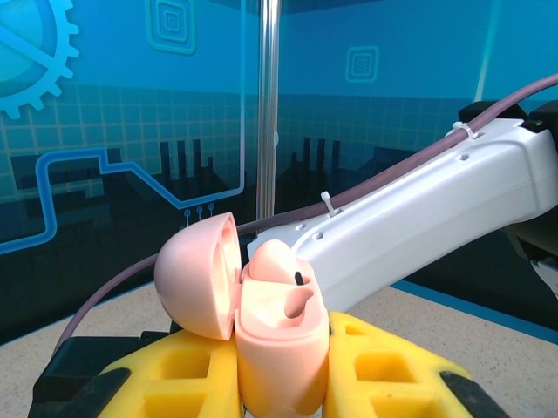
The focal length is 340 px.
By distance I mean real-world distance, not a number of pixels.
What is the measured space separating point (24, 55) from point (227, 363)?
0.64 meters

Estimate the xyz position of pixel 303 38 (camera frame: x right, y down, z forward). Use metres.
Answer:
(0.061, -0.416, 0.826)

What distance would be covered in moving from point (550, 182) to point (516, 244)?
0.10 metres

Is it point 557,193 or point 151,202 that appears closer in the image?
point 557,193

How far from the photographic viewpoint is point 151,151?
2.301ft

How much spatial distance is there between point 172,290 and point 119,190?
0.67m

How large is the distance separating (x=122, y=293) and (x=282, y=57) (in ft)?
2.24

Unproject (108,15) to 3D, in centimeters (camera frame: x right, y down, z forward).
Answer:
(-29.7, -33.7, 58.5)

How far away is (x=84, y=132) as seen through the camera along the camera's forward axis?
23.35 inches

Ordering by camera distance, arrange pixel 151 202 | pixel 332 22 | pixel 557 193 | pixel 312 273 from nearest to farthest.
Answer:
pixel 312 273 → pixel 557 193 → pixel 151 202 → pixel 332 22

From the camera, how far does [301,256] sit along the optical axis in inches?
7.07

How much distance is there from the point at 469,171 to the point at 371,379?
148 millimetres

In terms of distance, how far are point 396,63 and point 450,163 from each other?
2.000ft

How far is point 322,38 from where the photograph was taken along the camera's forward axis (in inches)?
31.37

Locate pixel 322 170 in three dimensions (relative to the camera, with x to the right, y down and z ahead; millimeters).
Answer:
(111, -98, 875)

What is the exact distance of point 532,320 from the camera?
65.1 cm

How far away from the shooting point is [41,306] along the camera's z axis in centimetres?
59.5

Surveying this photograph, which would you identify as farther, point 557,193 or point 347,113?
point 347,113

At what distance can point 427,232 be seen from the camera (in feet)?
0.61

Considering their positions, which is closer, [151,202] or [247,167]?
[151,202]

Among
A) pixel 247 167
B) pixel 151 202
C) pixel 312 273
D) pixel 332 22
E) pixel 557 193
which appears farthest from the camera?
pixel 247 167

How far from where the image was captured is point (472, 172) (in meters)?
0.18

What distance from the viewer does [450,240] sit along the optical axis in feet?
0.62
